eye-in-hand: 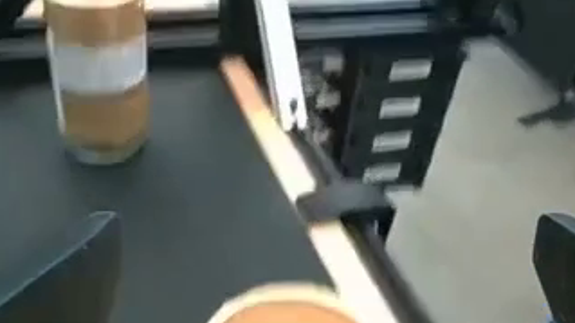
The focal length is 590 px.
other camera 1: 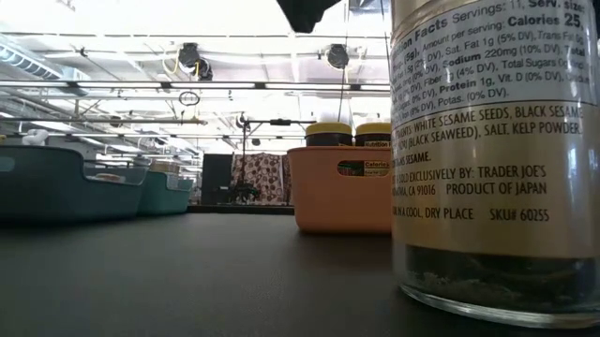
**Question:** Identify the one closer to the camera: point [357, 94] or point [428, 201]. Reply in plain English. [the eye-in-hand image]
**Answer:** Of point [357, 94] and point [428, 201], the camera is closer to point [357, 94].

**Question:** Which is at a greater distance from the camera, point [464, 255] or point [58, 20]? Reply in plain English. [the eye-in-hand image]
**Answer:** Of point [464, 255] and point [58, 20], the one with the larger depth is point [464, 255].

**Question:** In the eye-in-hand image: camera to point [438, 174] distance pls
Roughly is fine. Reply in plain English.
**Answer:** From the lens, point [438, 174] is about 171 cm away.

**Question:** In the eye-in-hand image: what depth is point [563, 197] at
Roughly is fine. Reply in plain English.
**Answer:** Along the camera's viewing axis, point [563, 197] is 168 cm out.

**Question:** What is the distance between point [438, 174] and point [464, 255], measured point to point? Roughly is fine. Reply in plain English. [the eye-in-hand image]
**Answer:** Going straight from point [438, 174] to point [464, 255] covers 32 cm.

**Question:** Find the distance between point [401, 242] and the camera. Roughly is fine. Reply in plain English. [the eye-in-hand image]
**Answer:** The estimated depth of point [401, 242] from the camera is 147 cm.

